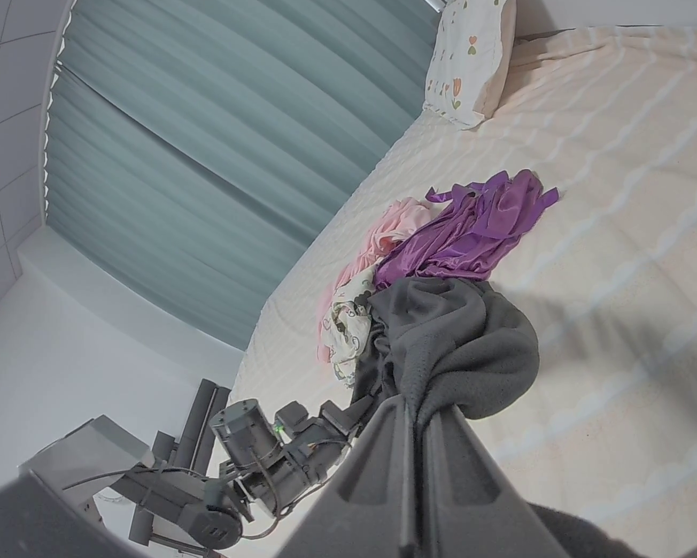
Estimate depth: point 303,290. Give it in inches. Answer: 46.1 in
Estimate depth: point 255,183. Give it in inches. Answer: 69.0 in
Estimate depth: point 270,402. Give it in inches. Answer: 33.3 in
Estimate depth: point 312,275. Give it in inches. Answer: 46.4 in
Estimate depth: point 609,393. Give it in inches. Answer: 5.7 in
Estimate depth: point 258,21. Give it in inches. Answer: 43.7 in
